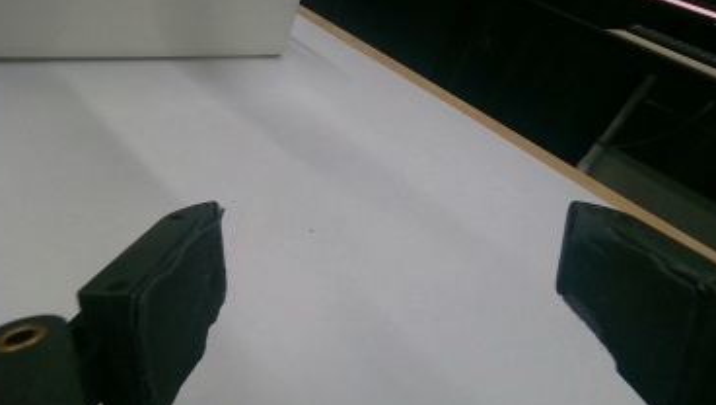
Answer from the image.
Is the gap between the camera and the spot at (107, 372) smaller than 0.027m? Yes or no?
no

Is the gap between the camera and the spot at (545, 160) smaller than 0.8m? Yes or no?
yes

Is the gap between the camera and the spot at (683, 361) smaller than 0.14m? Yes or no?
yes

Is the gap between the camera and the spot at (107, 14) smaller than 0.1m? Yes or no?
no

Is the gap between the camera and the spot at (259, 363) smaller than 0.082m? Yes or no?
no

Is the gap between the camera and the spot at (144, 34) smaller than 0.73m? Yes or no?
yes

